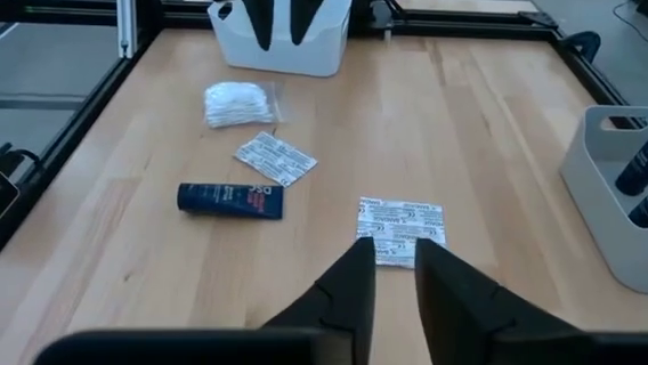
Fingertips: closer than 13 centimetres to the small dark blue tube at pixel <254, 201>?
nope
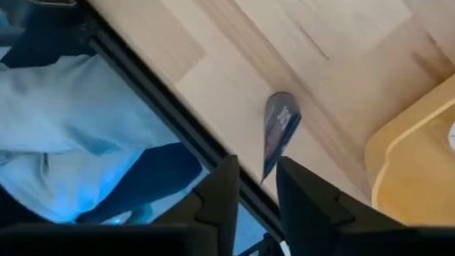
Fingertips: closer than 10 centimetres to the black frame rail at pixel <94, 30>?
nope
